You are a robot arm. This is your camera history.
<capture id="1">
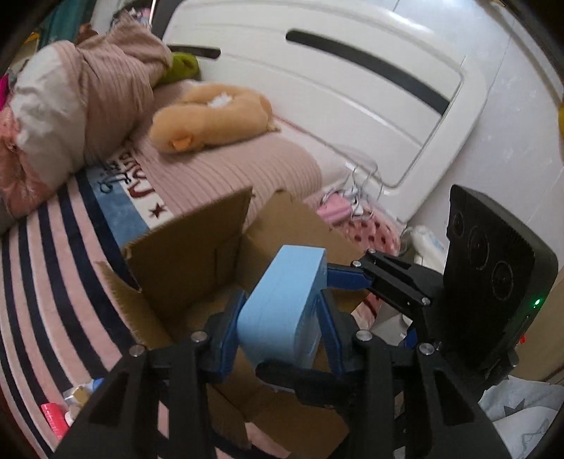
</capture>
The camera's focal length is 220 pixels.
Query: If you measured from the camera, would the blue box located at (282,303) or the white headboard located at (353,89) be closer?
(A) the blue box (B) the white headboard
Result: (A)
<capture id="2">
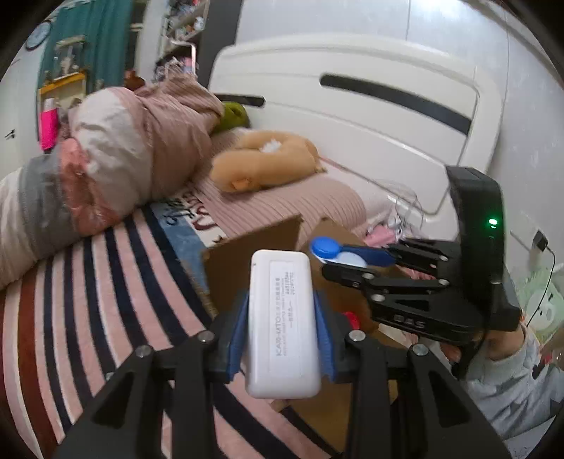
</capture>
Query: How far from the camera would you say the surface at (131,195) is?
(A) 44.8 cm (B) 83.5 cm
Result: (A)
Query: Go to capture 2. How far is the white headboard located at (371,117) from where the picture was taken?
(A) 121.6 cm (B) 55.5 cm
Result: (B)
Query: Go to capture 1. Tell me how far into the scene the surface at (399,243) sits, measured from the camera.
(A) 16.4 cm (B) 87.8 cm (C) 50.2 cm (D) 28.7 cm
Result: (C)
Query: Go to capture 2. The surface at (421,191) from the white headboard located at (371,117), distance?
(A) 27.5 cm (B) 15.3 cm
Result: (A)
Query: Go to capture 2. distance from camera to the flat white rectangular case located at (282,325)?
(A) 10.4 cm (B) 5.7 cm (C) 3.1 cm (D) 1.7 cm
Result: (A)
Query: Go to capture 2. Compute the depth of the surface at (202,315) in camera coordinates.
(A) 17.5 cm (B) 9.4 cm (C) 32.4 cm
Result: (C)
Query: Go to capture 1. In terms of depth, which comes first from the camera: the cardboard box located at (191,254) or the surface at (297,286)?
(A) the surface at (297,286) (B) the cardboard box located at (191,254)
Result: (A)
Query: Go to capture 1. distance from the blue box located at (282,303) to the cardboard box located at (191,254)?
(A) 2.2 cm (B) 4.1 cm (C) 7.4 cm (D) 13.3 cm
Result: (D)
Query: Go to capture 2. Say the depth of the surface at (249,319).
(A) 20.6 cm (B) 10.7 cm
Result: (B)
